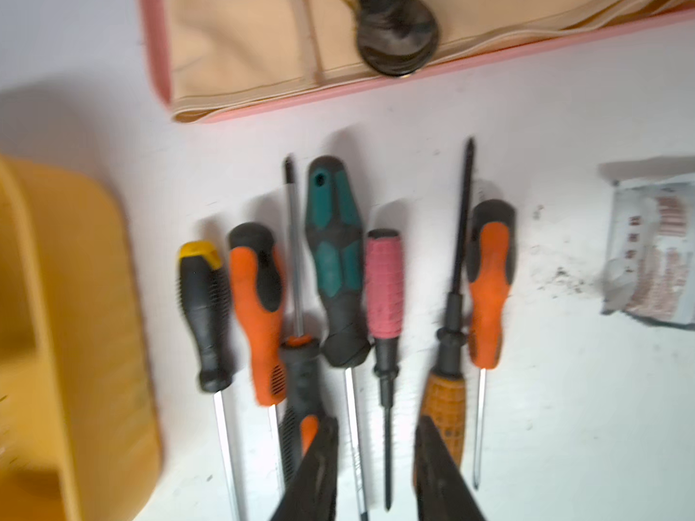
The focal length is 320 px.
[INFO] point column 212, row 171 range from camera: 21.4 cm.
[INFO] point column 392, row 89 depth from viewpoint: 18.4 cm.
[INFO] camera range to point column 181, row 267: 19.8 cm.
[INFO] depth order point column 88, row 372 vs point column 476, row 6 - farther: Point column 88, row 372.
